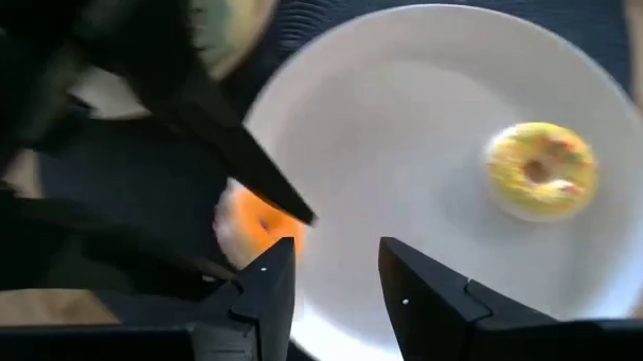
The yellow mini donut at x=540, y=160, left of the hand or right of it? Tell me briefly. Right, no doubt.
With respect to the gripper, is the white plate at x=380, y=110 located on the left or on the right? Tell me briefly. Should be right.
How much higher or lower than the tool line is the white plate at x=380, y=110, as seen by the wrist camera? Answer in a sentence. Moving 29 mm up aligns it.
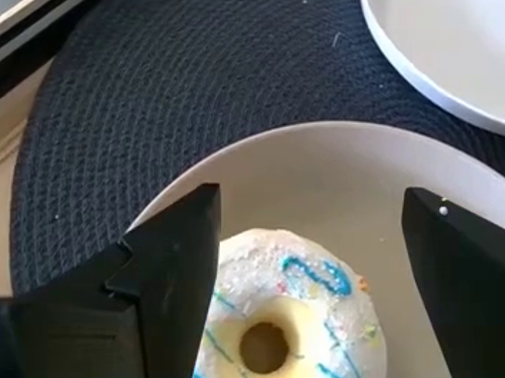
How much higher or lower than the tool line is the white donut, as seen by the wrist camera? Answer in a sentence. Moving 53 mm down aligns it.
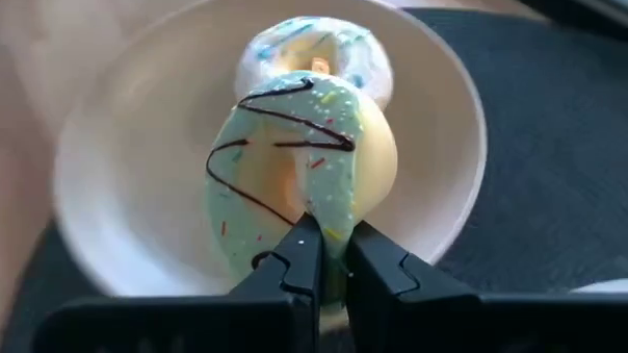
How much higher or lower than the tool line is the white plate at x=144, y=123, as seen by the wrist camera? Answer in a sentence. Moving 11 mm up aligns it.
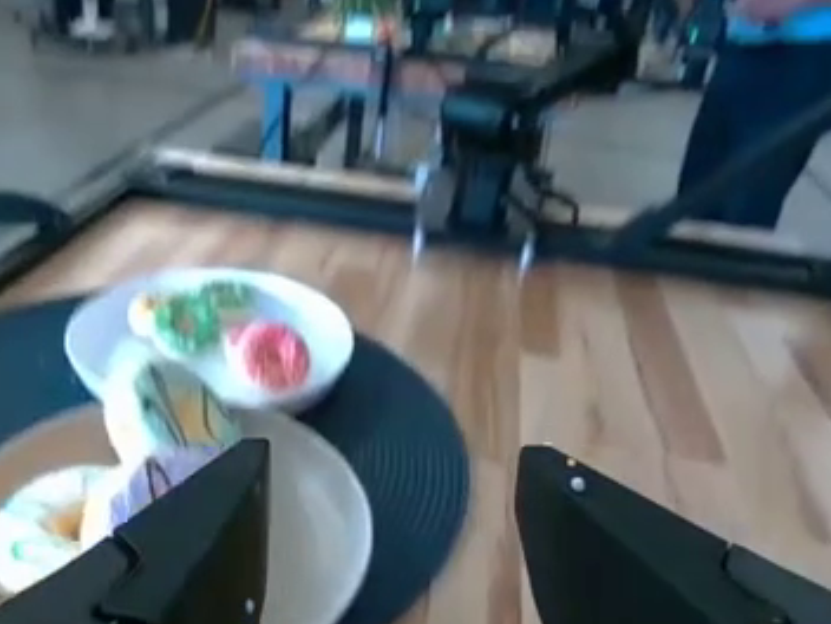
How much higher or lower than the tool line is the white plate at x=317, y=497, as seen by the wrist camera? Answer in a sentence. Moving 153 mm down aligns it.
